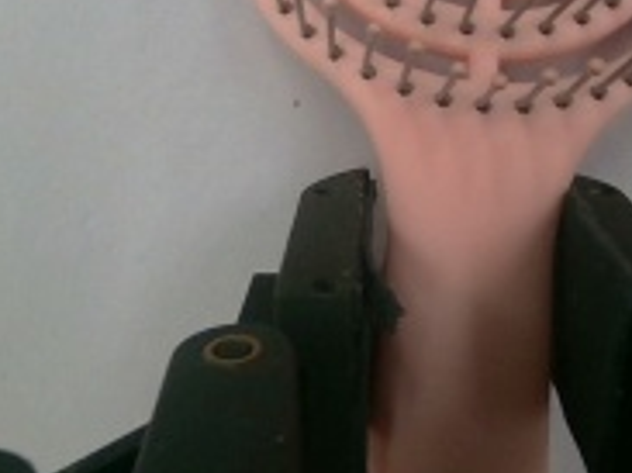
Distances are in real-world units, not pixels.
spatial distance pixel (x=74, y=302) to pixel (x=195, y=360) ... 51 mm
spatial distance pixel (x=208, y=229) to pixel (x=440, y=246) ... 39 mm
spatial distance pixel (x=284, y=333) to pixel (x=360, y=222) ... 18 mm
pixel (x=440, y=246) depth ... 89 mm
